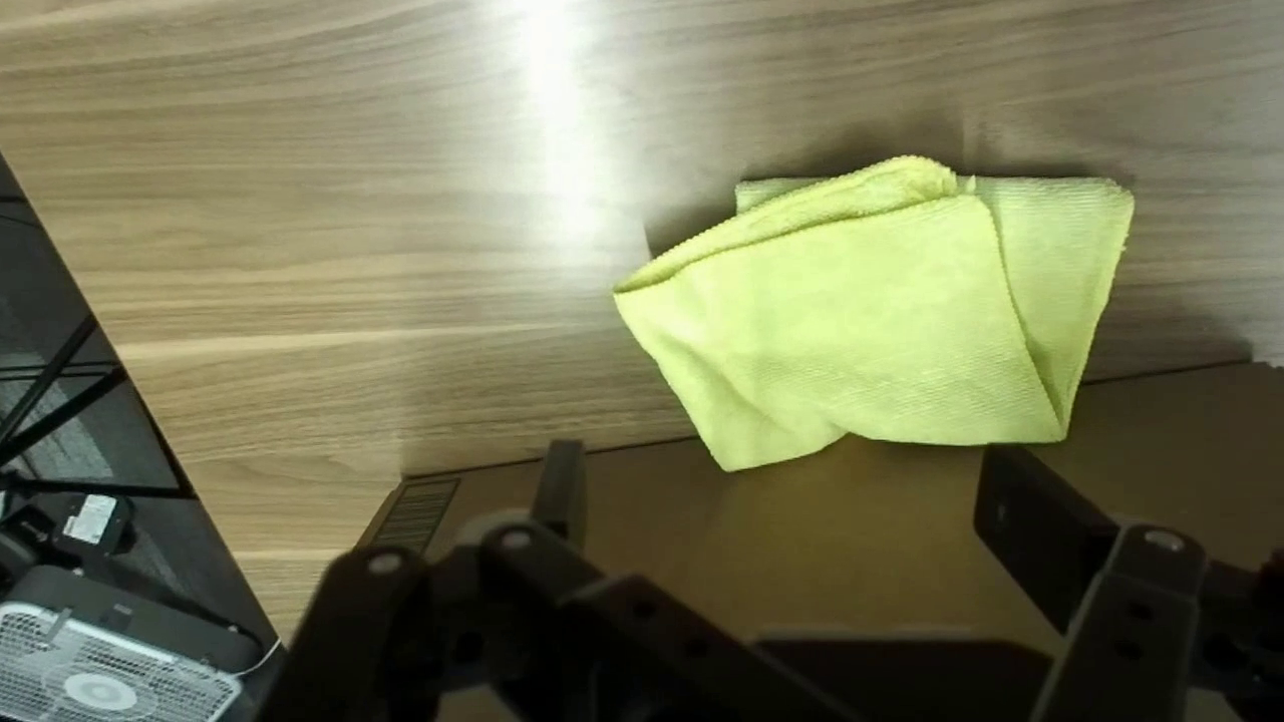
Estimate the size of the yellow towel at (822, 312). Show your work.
Physical size ≈ 20.6 cm
Endpoints: (631, 330), (1108, 287)
Apparent size = sqrt((1108 - 631)^2 + (330 - 287)^2) = 479 px
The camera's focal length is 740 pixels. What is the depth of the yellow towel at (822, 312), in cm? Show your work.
Distance from the camera = focal length * physical size / apparent size = 740 * 20.6 / 479 = 31.8 cm
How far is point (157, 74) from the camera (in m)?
0.344
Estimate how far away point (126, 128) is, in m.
0.360
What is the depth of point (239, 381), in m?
0.432
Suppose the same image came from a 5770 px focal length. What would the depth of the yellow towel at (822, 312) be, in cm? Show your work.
Distance from the camera = focal length * physical size / apparent size = 5770 * 20.6 / 479 = 248.1 cm
